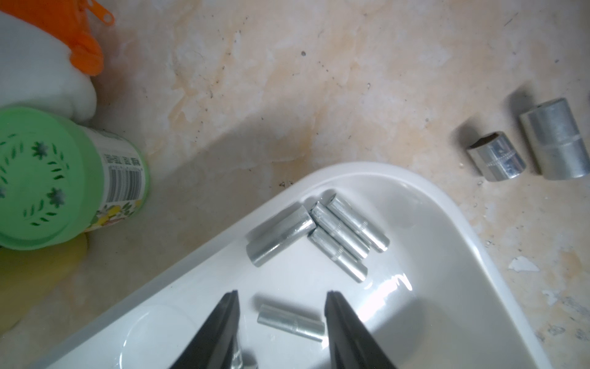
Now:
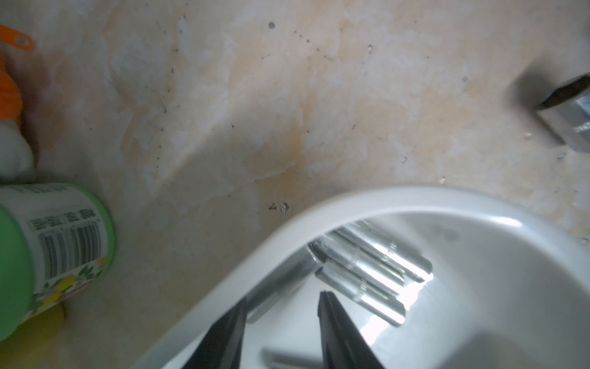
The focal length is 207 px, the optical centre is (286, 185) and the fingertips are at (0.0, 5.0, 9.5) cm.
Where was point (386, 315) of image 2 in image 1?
[353, 273]
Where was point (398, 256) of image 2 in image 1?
[367, 231]
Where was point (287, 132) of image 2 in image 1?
[302, 131]
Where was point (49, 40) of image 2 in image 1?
[125, 21]
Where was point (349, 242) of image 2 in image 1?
[335, 216]
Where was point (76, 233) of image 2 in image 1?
[128, 174]
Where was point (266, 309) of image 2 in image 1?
[268, 258]
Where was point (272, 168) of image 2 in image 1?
[287, 155]
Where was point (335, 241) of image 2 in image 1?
[325, 214]
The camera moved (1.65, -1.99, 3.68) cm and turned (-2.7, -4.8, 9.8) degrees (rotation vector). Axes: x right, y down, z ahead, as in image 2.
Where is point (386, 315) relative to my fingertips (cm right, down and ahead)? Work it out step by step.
Same point in image 1: (353, 273)
Lens distortion: small
With the camera's turn undone = (353, 273) rotated by (2.7, 4.8, -9.8) degrees = (385, 250)
Disparity in y = 250 − 315 = -65 px
Pixels from centre = 250 − 185 = 65 px
Depth = (focal length × move down − pixels from centre × move ahead) / disparity = (207 × (-1.99) − 65 × 3.68) / (-65) = (-411.93 − 239.2) / (-65) = -651.13 / (-65) = 10.0 cm
Right of the camera ≈ 4.9 cm
Down from the camera ≈ 5.9 cm
Offset = (right, down, depth) − fingertips = (4.9, 5.9, 10.0) − (0.0, 5.0, 9.5) = (4.9, 0.9, 0.5) cm
Is that point where the fingertips would close? maybe
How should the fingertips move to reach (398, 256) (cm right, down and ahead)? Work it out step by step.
Same point in image 1: (367, 231)
Lens distortion: small
With the camera's turn undone = (367, 231) rotated by (2.7, 4.8, -9.8) degrees = (393, 206)
Disparity in y = 206 − 256 = -50 px
Pixels from centre = 206 − 185 = 21 px
Depth = (focal length × move down − pixels from centre × move ahead) / disparity = (207 × (-1.99) − 21 × 3.68) / (-50) = (-411.93 − 77.28) / (-50) = -489.21 / (-50) = 9.8 cm
Right of the camera ≈ 5.3 cm
Down from the camera ≈ 3.2 cm
Offset = (right, down, depth) − fingertips = (5.3, 3.2, 9.8) − (0.0, 5.0, 9.5) = (5.3, -1.8, 0.3) cm
Is that point where the fingertips would close? no
